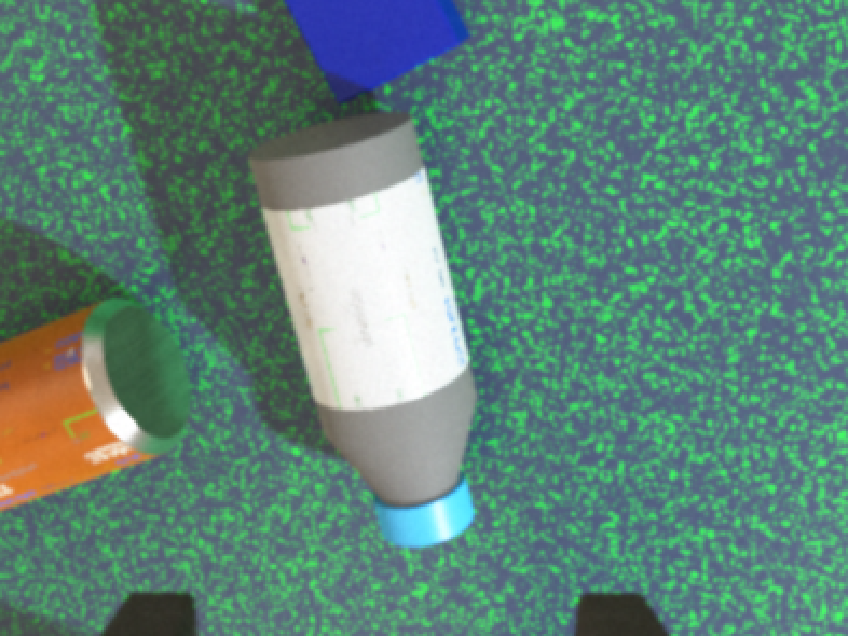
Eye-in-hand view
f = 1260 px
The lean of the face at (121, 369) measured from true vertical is 0°.
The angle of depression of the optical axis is 64°.
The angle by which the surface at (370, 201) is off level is 35°.
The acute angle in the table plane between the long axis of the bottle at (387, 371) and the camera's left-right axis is 77°.
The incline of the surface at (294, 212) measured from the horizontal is 18°.
